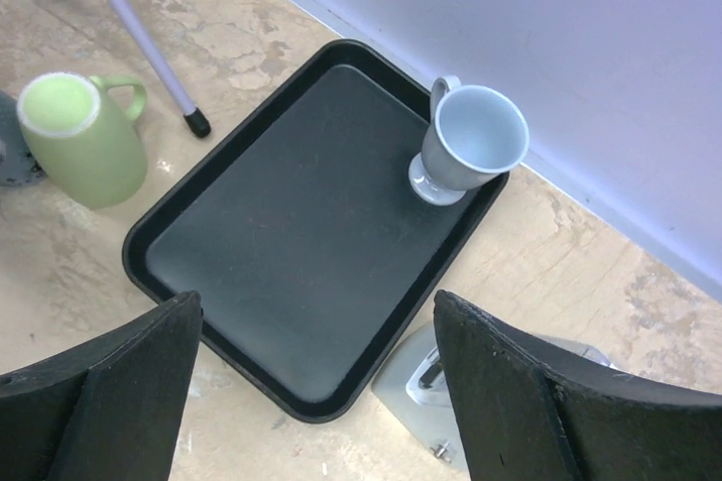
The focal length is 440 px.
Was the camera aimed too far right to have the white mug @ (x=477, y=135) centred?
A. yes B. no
B
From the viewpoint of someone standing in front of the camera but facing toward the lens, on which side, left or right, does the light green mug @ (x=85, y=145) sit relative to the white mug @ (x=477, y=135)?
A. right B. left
A
